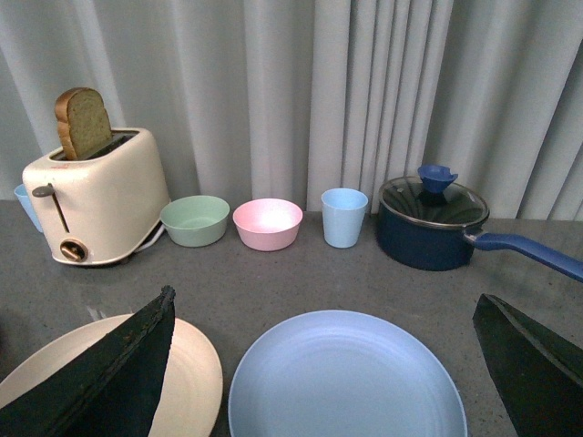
<question>Along the tool's pointing axis, how far past the tip is the cream plate at column 187, row 411? Round it.</question>
<answer>About 13 centimetres</answer>
<question>How far to the side of the end effector does the matte light blue round plate at column 339, row 373 lie? Round it.</question>
<answer>4 centimetres right</answer>
<question>wrist view, how much up or down to line the jaws with the cream plate at column 187, row 411? Round it.</question>
<answer>26 centimetres down</answer>
<question>how far till the fingertips are even with the matte light blue round plate at column 339, row 373
Round it.</question>
<answer>About 18 centimetres</answer>
